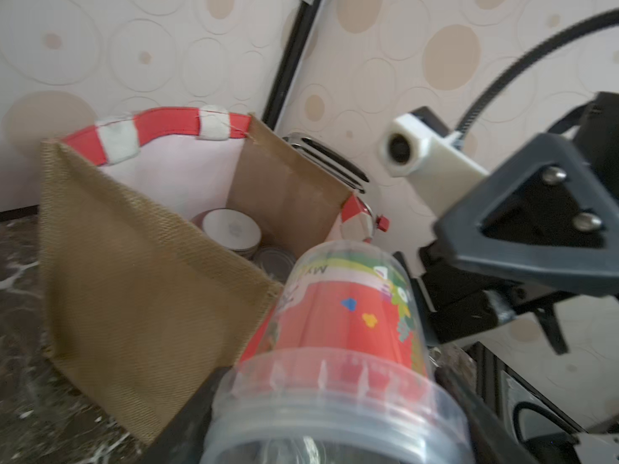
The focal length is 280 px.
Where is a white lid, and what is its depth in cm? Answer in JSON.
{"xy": [228, 226], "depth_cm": 41.0}
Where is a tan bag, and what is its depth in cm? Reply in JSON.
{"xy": [158, 304], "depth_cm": 21.1}
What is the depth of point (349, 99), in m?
0.660
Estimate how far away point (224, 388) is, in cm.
6.7
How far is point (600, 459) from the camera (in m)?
0.309
